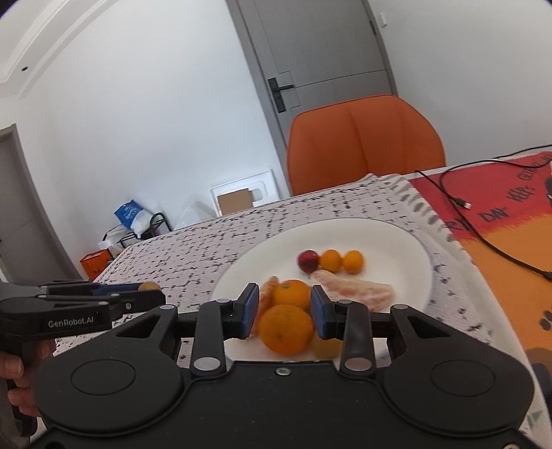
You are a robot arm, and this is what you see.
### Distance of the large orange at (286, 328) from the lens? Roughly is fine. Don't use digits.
One hundred seventy-nine millimetres

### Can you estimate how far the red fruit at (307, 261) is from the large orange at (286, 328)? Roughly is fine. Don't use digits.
One hundred three millimetres

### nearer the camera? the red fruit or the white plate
The white plate

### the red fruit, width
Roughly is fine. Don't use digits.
Twenty-two millimetres

